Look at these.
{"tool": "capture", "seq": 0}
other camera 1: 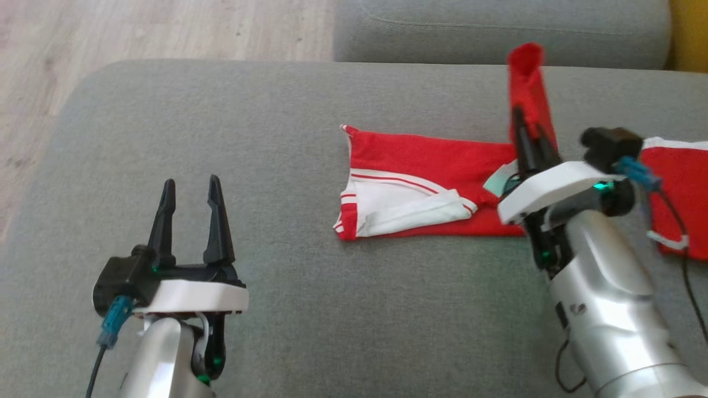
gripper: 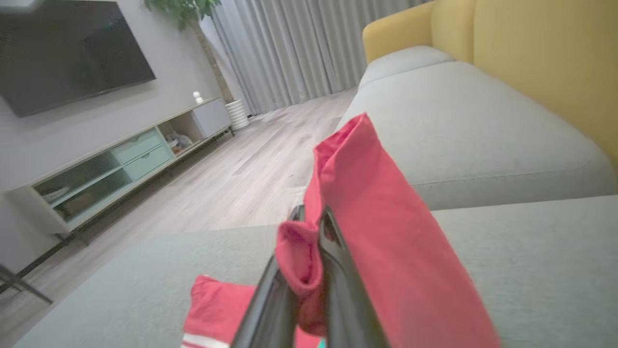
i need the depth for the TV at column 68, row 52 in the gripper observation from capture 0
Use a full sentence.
The z-distance from the camera to the TV at column 68, row 52 in the gripper observation from capture 0 is 5.5 ft.

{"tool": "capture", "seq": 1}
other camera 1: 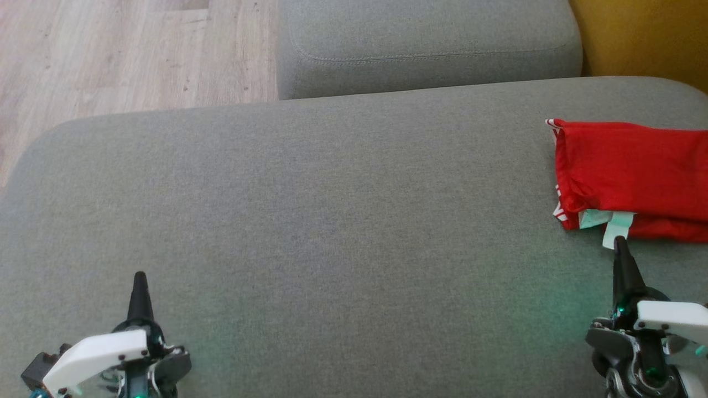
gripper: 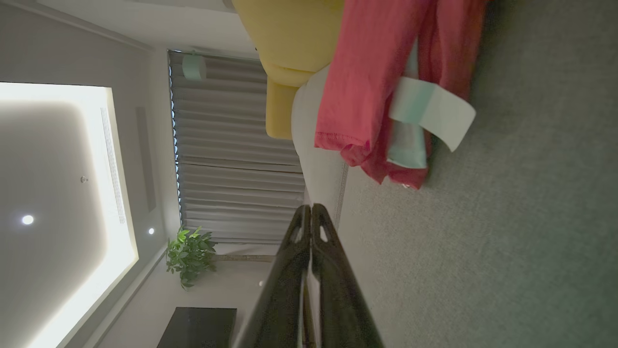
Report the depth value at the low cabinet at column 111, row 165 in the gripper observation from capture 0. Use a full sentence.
Relative to the camera, the low cabinet at column 111, row 165 in the gripper observation from capture 0 sits at a depth of 5.9 ft.

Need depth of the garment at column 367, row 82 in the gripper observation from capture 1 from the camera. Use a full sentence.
The range from the camera to the garment at column 367, row 82 in the gripper observation from capture 1 is 0.5 ft.

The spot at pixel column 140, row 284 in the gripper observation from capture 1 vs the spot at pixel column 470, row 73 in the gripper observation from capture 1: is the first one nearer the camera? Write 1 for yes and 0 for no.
0

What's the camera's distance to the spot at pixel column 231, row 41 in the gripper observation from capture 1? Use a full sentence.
The estimated depth of the spot at pixel column 231, row 41 in the gripper observation from capture 1 from the camera is 7.5 ft.

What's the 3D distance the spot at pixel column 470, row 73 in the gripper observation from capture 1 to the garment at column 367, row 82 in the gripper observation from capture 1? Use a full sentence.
Measured in 3D, the distance from the spot at pixel column 470, row 73 in the gripper observation from capture 1 to the garment at column 367, row 82 in the gripper observation from capture 1 is 0.2 ft.

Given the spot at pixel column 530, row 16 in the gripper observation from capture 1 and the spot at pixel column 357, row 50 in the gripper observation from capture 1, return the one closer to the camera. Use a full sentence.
Of the spot at pixel column 530, row 16 in the gripper observation from capture 1 and the spot at pixel column 357, row 50 in the gripper observation from capture 1, the lower depth value goes to the spot at pixel column 530, row 16 in the gripper observation from capture 1.

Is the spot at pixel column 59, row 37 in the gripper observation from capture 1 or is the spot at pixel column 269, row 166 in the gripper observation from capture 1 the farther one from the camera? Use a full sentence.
Between the spot at pixel column 269, row 166 in the gripper observation from capture 1 and the spot at pixel column 59, row 37 in the gripper observation from capture 1, the one that lies farther from the camera is the spot at pixel column 269, row 166 in the gripper observation from capture 1.

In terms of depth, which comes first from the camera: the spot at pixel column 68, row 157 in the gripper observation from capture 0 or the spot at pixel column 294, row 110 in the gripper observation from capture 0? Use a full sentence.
Looking at the spot at pixel column 68, row 157 in the gripper observation from capture 0 and the spot at pixel column 294, row 110 in the gripper observation from capture 0, what sits nearer the lens is the spot at pixel column 68, row 157 in the gripper observation from capture 0.

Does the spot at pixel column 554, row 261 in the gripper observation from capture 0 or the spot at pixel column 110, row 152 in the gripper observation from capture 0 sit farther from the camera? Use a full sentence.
Measured from the camera, the farther of the spot at pixel column 554, row 261 in the gripper observation from capture 0 and the spot at pixel column 110, row 152 in the gripper observation from capture 0 is the spot at pixel column 110, row 152 in the gripper observation from capture 0.

